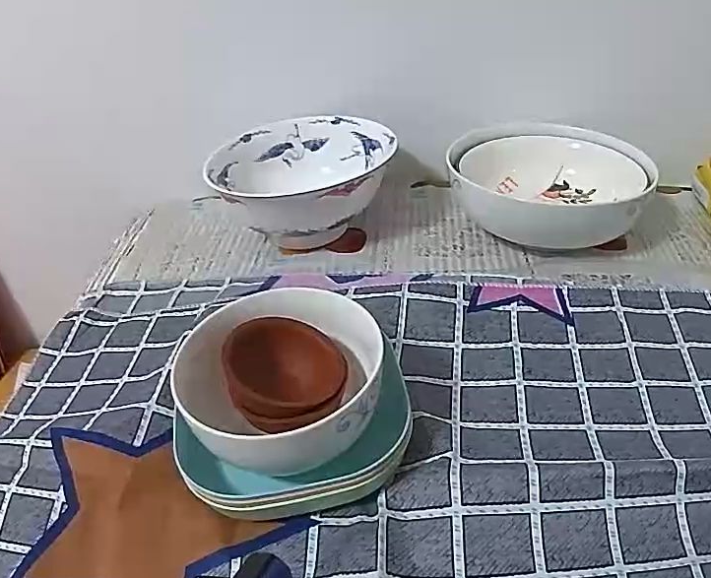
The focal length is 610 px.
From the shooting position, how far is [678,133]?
0.598 metres

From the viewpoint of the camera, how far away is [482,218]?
0.508m

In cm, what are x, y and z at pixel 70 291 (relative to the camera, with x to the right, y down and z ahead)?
(-39.9, -1.2, 78.0)

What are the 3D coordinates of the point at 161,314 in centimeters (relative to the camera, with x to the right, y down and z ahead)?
(-16.5, 1.6, 49.7)

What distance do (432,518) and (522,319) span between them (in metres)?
0.191

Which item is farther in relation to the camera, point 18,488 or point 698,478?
point 18,488

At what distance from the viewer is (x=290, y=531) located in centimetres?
31.6

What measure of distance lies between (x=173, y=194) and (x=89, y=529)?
17.63 inches

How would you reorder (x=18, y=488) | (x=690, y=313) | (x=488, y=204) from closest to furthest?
1. (x=18, y=488)
2. (x=690, y=313)
3. (x=488, y=204)

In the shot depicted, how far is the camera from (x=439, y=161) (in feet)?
2.137

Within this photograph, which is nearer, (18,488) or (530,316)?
(18,488)

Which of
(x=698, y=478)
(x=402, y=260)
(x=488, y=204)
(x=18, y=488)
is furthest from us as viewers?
(x=402, y=260)

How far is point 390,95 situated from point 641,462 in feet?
1.489

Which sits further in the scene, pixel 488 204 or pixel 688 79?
pixel 688 79

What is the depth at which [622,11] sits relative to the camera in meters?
0.537

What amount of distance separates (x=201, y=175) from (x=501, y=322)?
1.328 feet

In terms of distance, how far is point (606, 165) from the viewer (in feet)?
1.867

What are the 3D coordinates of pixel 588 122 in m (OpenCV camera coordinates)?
(0.241, -0.188, 0.608)

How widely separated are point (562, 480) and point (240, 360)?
0.628ft

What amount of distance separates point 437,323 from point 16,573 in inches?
13.31

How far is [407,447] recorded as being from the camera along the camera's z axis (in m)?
0.327

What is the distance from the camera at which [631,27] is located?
0.545 m

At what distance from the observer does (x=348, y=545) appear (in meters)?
0.302
